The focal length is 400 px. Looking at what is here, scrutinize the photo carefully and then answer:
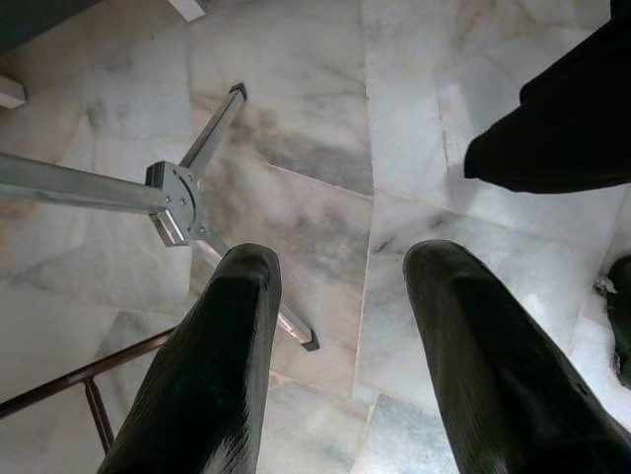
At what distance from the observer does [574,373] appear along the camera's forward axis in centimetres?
6.3

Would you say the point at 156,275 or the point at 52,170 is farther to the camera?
the point at 156,275

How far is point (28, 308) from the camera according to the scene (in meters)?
0.86

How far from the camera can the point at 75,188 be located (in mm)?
302

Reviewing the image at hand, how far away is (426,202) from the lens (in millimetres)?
672

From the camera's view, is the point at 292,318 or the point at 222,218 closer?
the point at 292,318

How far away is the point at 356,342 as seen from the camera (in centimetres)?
69.5

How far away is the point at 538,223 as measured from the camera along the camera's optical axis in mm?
633

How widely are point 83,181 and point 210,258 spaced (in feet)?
0.62

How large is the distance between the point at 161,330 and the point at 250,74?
518 mm

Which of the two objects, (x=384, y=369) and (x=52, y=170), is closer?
(x=52, y=170)

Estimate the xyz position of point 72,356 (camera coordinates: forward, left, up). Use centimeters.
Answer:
(83.8, 51.5, -25.1)

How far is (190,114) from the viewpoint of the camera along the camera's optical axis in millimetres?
764

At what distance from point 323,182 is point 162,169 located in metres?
0.35

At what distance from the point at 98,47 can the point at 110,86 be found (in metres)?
0.09

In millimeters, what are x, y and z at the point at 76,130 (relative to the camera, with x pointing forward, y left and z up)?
(832, 504, 220)

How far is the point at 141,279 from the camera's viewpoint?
31.39 inches
